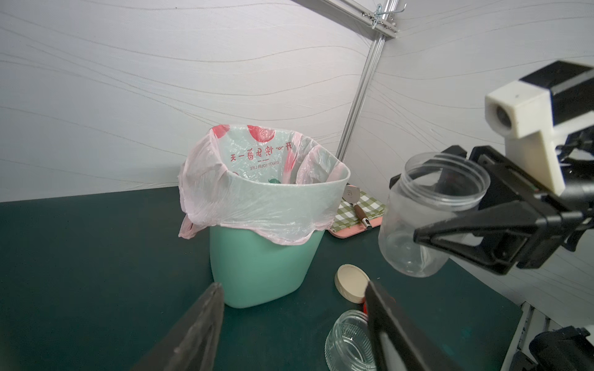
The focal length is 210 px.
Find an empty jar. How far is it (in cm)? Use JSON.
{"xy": [411, 256], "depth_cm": 20.3}
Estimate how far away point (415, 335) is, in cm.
6.4
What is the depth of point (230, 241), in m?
0.288
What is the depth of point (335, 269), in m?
0.499
